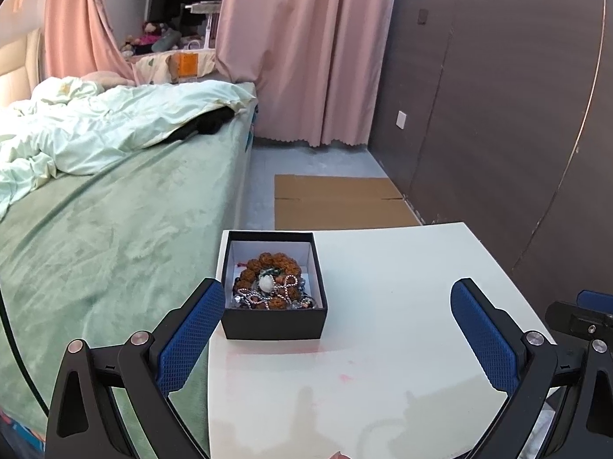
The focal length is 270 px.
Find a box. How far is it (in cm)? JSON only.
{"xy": [244, 245], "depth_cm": 31.8}
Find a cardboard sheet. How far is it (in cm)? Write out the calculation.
Location: (308, 203)
Edges: (275, 202), (405, 202)
Size in the image = 405 − 275 = 130 px
Actual size ≈ 66.3 cm
Distance = focal length × actual size / size in the image = 270 × 66.3 / 130 = 137.7 cm
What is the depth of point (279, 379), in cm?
21.8
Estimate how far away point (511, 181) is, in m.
0.728
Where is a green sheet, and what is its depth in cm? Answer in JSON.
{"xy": [154, 217], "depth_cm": 38.2}
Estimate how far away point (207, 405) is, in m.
0.178
